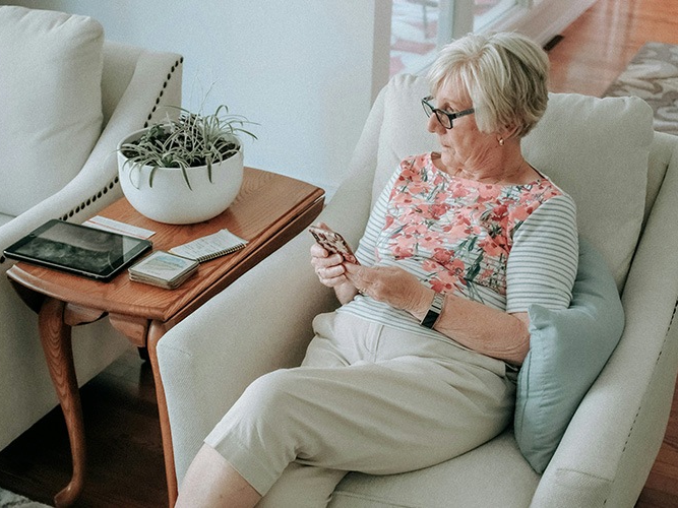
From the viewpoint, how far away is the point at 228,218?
2037 millimetres

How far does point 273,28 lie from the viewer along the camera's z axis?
2.97 meters

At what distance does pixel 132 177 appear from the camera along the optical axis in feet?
6.29

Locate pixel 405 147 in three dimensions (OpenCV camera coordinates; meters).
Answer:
(0.14, -0.23, 1.99)

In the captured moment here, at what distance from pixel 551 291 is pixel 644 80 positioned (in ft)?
10.5

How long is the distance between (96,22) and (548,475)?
155 centimetres

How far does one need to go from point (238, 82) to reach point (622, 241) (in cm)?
169

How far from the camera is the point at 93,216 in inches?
80.5

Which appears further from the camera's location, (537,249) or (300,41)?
(300,41)

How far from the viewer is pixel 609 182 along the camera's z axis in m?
1.79

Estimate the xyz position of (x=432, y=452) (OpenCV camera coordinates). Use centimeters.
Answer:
(16, 34, 155)

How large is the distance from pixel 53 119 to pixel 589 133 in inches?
50.5

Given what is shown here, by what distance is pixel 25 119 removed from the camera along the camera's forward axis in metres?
2.26

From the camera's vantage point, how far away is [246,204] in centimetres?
211

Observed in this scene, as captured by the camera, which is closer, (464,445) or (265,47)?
(464,445)

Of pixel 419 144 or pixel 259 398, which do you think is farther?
pixel 419 144

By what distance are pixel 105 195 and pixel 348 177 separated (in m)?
0.58

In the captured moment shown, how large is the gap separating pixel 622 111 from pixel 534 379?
63 centimetres

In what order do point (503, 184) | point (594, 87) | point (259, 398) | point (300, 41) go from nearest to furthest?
point (259, 398) → point (503, 184) → point (300, 41) → point (594, 87)

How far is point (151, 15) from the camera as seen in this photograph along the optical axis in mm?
3183

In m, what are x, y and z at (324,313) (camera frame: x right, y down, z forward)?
(-0.03, 0.12, 1.86)

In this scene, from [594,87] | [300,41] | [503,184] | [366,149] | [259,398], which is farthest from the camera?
[594,87]

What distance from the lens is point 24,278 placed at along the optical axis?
180cm
